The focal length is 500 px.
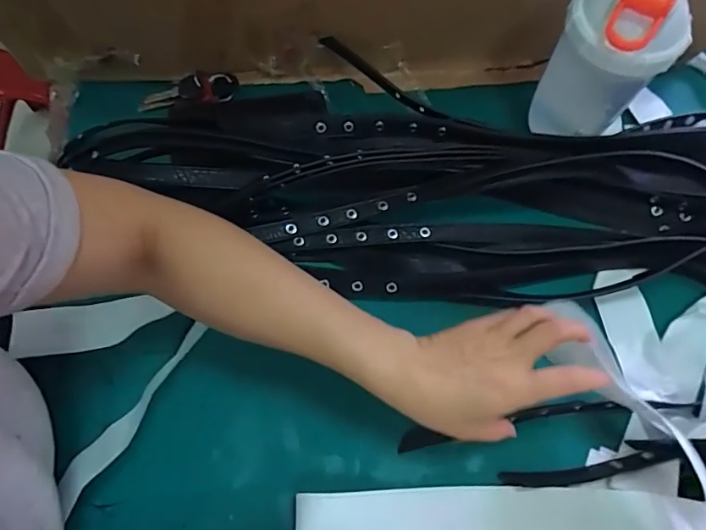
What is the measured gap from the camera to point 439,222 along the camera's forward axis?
485 mm

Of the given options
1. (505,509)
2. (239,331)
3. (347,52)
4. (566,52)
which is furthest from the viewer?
(347,52)

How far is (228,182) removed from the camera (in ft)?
1.54

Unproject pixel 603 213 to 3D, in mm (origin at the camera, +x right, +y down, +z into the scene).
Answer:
(259, -53, 514)

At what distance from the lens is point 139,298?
46.4cm

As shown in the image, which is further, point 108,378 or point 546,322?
point 108,378

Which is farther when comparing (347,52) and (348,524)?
(347,52)

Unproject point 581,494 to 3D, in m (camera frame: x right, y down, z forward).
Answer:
(0.181, 0.181, 0.392)

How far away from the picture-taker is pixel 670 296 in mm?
479

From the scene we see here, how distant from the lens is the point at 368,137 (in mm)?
513

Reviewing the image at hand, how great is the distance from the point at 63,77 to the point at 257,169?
0.23 m

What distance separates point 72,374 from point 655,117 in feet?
2.08

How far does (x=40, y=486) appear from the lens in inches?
11.70

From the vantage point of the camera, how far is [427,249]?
0.47 meters

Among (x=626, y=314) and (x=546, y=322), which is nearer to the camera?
(x=546, y=322)

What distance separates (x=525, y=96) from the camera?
57.1 centimetres

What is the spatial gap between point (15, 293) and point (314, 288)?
180 mm

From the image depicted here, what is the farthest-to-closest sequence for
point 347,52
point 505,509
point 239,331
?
point 347,52 → point 505,509 → point 239,331

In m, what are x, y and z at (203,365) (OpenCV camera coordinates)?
(-0.132, 0.088, 0.438)

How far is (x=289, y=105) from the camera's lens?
1.757 ft

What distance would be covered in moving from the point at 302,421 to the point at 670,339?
34.9 cm

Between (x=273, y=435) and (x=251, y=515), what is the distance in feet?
0.20

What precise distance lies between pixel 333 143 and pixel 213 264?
8.79 inches
